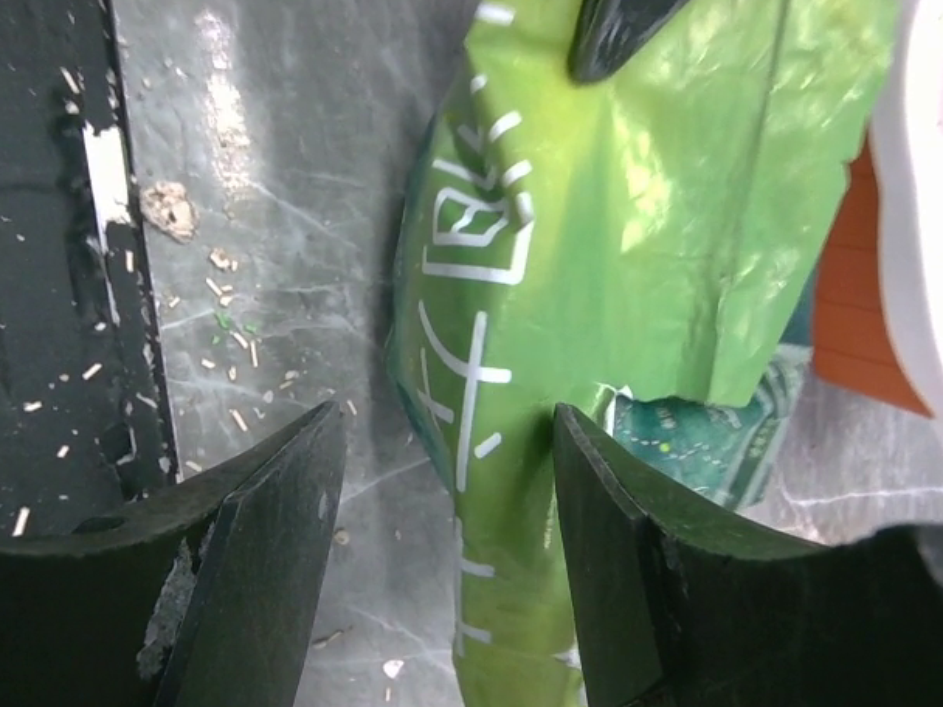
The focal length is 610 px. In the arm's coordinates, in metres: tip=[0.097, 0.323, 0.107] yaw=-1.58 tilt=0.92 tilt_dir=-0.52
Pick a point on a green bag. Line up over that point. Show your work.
Green bag: pixel (613, 236)
Spot straight below the gripper: (445, 417)
Error right in the picture ~ 0.051 m
Error up in the picture ~ 0.044 m
Picture right, in the arm's axes = (cos(yaw), sin(yaw)) = (cos(-1.58), sin(-1.58)) = (-0.009, -1.000)
Picture up, in the arm's axes = (-sin(yaw), cos(yaw)) = (1.000, -0.009)
Move = error right * picture right + error up * picture up = 0.051 * (-0.009, -1.000) + 0.044 * (1.000, -0.009) = (0.044, -0.051) m
New position = tip + move = (0.097, 0.323) + (0.044, -0.051) = (0.141, 0.272) m
Length of the move = sqrt(0.044**2 + (-0.051)**2) = 0.067 m
Lined up before the move (within 0.02 m)? 0.067 >= 0.02, so no
